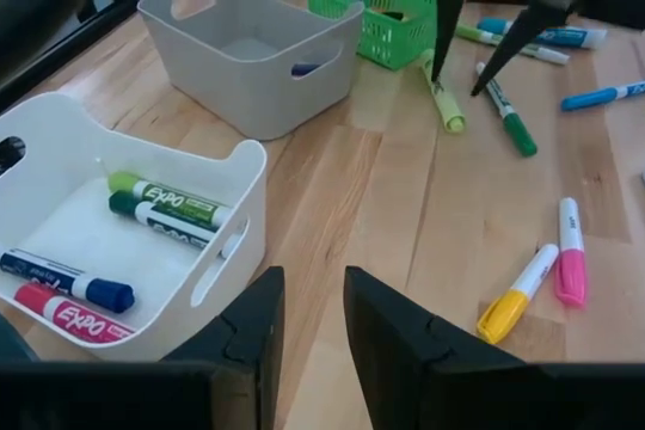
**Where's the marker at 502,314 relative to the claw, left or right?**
right

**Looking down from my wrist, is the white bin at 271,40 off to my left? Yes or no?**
yes

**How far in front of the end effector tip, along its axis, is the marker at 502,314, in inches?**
3.5 in

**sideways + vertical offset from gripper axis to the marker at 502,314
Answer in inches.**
right by 4.5 in, down by 2.7 in

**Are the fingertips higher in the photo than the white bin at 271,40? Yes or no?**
no

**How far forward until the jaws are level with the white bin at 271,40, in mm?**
393 mm

